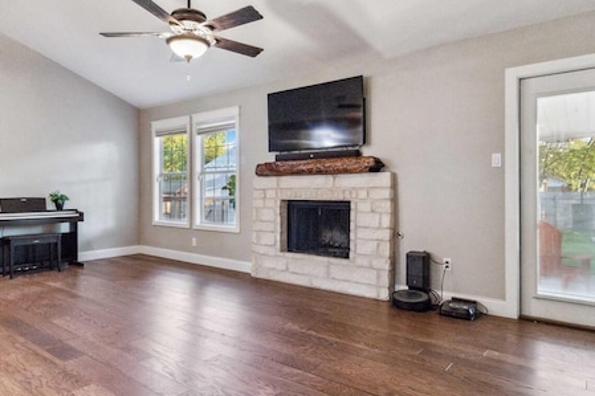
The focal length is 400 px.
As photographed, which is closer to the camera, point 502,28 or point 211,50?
point 502,28

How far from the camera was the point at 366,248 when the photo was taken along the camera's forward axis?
4.15 meters

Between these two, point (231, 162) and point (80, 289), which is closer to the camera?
point (80, 289)

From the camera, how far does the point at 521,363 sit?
8.46 ft

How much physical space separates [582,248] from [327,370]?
231 cm

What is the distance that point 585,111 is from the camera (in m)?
3.32

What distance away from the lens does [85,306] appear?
345 cm

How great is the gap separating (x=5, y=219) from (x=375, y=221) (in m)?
4.30

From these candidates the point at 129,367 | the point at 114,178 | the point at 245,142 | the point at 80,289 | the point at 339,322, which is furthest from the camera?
the point at 114,178

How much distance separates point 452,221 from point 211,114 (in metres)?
3.47

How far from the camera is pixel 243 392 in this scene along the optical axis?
203 cm

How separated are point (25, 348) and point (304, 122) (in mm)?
3400

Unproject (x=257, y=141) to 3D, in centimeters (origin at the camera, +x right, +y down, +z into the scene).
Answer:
(-53, -72, 511)

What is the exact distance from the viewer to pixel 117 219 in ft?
20.5

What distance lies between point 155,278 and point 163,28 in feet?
9.36

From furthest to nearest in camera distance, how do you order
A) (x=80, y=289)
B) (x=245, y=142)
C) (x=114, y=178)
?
1. (x=114, y=178)
2. (x=245, y=142)
3. (x=80, y=289)

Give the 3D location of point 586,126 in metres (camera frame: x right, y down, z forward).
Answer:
(2.18, -0.54, 3.32)

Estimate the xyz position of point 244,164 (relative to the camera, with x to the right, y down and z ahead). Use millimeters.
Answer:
(-721, -435, 5260)

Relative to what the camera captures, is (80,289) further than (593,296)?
Yes

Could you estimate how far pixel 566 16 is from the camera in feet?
11.0

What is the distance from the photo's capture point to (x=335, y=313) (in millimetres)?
3527

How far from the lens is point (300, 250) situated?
4.79m

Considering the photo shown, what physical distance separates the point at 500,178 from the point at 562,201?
468mm
